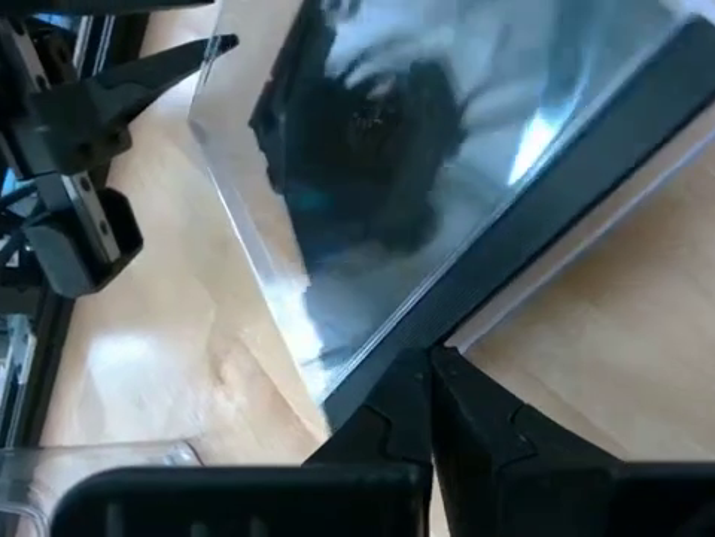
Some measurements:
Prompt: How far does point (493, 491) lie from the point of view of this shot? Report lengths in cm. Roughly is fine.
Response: Depth: 6 centimeters.

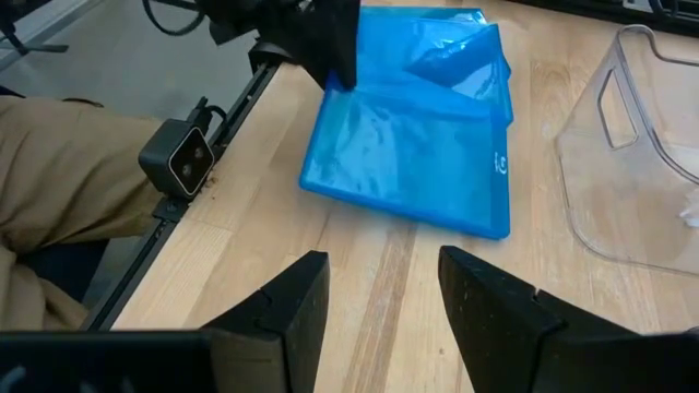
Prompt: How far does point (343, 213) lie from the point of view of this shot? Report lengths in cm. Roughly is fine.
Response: Depth: 29 centimeters.

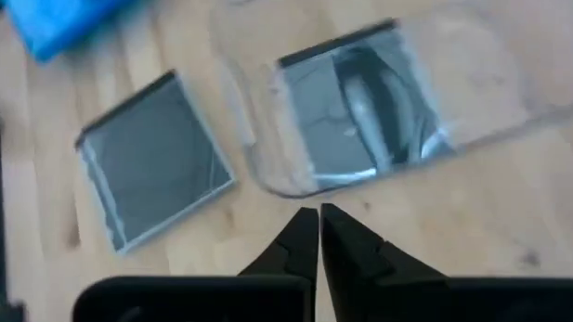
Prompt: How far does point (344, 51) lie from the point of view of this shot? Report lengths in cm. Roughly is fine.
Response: Depth: 31 centimeters.

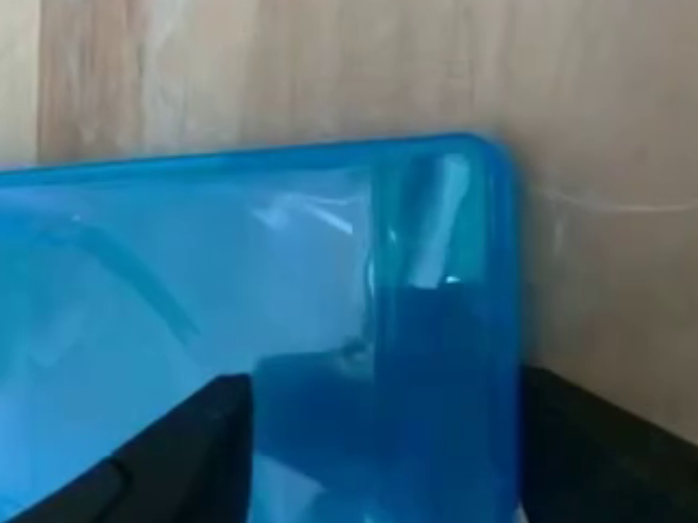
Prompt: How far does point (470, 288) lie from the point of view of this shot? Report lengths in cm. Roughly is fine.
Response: Depth: 10 centimeters.

